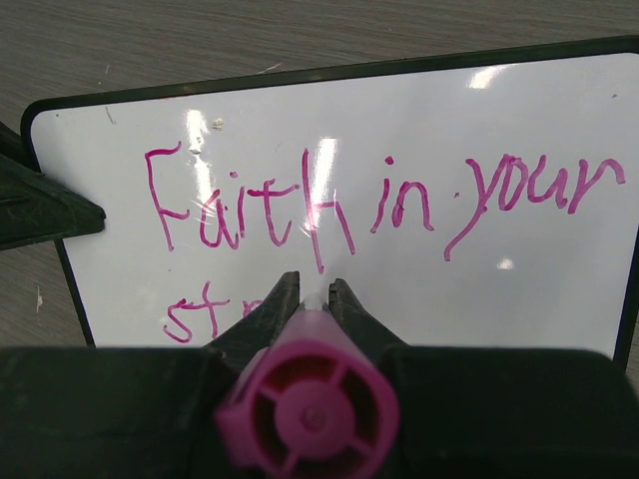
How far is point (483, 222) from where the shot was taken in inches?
6.61

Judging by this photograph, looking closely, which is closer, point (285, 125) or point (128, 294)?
point (285, 125)

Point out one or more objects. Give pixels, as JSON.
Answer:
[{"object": "pink marker", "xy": [310, 415]}]

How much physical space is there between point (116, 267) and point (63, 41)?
36.4cm

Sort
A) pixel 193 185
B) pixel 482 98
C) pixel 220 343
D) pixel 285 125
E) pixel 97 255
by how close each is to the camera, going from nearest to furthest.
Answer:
pixel 220 343
pixel 482 98
pixel 285 125
pixel 193 185
pixel 97 255

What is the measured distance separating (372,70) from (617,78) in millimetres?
89

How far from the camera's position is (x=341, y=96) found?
0.539 ft

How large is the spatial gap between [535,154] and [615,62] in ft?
0.128

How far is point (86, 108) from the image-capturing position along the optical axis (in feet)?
0.637

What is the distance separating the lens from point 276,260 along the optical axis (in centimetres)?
19.8

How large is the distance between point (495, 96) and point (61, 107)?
20.6 centimetres

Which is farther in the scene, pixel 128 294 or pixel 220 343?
pixel 128 294

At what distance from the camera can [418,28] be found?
0.334 m

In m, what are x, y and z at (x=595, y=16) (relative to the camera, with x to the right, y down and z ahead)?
(0.213, -0.173, 0.301)

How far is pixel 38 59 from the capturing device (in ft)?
1.434

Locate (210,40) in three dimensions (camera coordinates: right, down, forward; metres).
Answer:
(-0.110, -0.198, 0.385)

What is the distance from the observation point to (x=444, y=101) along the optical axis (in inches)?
6.14

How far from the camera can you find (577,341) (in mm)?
176
